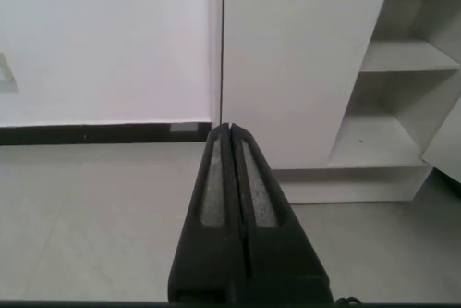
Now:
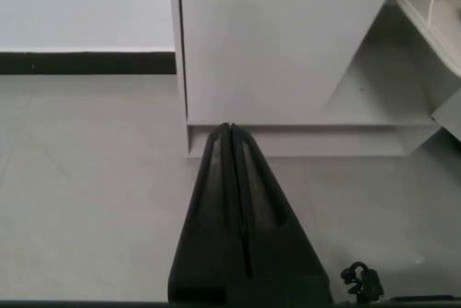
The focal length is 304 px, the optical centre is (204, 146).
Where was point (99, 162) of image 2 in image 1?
[140, 211]
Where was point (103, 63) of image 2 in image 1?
[143, 132]
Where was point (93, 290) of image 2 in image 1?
out of view
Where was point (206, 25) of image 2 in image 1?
[239, 87]
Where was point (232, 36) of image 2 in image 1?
[257, 94]
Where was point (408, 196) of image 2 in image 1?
[419, 234]
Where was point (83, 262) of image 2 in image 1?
[128, 297]
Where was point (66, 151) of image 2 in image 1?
[112, 202]
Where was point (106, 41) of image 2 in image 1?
[148, 114]
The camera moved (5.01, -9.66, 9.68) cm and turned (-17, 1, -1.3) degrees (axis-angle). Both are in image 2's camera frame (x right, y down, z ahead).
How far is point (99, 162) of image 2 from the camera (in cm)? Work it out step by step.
Match in image 1: (140, 211)
Lens distortion: small
With the camera's turn undone = (140, 211) rotated by (17, -1, 1.3) degrees = (135, 118)
Shift in y = 118 - 162 = -44 px
Pixels from centre = 118 - 146 = -28 px
Depth = (focal length * move down - pixels from centre * move ahead) / shift = (304 * (-9.66) - (-28) * 9.68) / (-44) = (-2936.64 - (-271.04)) / (-44) = -2665.6 / (-44) = 60.6 cm
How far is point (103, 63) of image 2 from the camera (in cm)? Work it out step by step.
Match in image 1: (143, 132)
Lens distortion: small
With the camera's turn undone = (143, 132) rotated by (17, -1, 1.3) degrees = (135, 36)
Shift in x = 135 - 103 = 32 px
Pixels from centre = 135 - 204 = -69 px
Depth = (focal length * move right - pixels from centre * move ahead) / shift = (304 * 5.01 - (-69) * 9.68) / 32 = (1523.04 - (-667.92)) / 32 = 2190.96 / 32 = 68.5 cm
